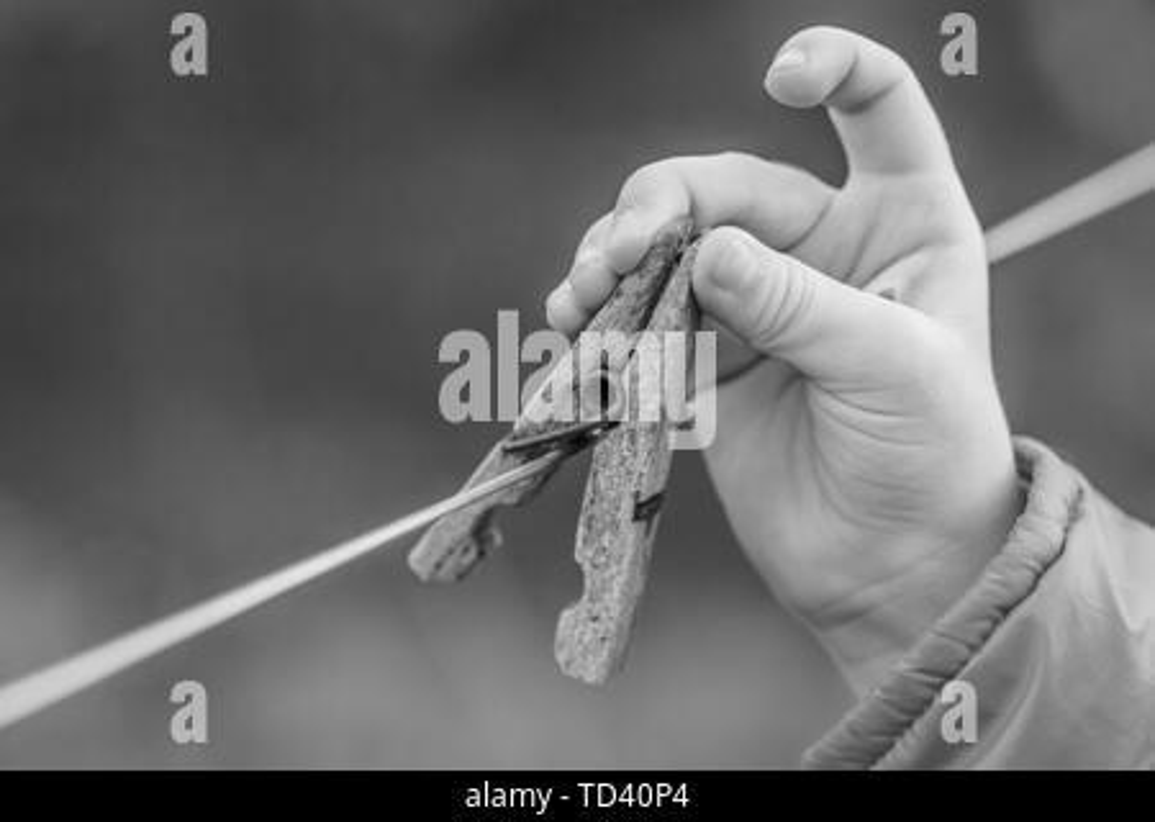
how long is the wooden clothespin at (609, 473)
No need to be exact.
Estimated 7cm.
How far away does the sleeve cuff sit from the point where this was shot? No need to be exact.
33cm from the camera.
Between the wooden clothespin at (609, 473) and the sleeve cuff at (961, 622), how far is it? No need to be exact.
Estimated: 6cm.
